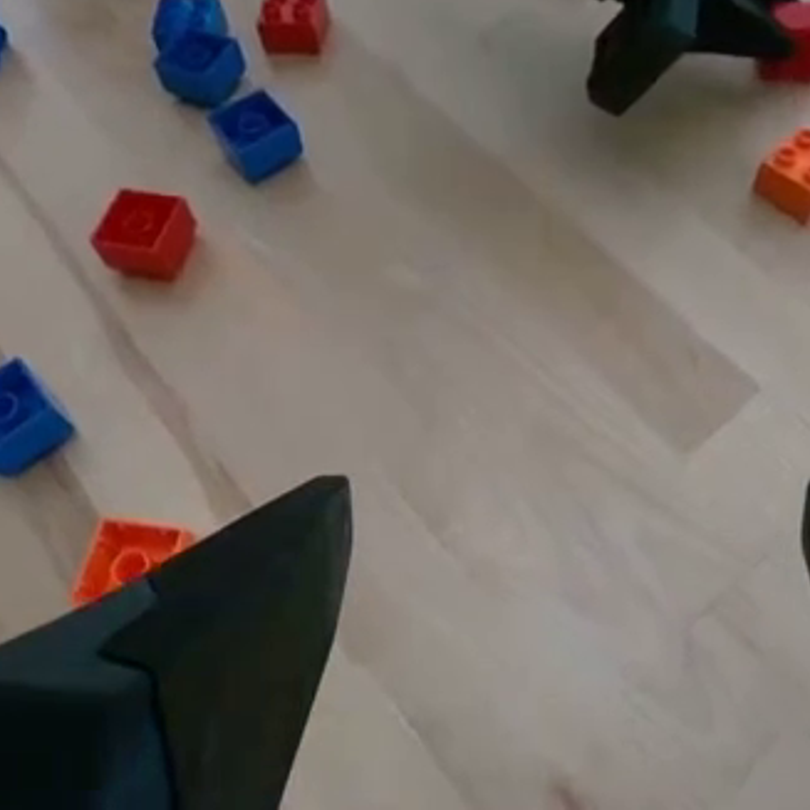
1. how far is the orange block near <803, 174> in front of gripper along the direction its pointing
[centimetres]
About 27.7 cm.
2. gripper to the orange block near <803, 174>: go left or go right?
Right.
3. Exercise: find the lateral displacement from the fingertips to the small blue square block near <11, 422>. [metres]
Left 0.200 m.
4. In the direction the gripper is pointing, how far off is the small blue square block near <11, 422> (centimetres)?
About 18.4 cm.
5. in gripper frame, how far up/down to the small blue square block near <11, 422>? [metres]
Down 0.072 m.
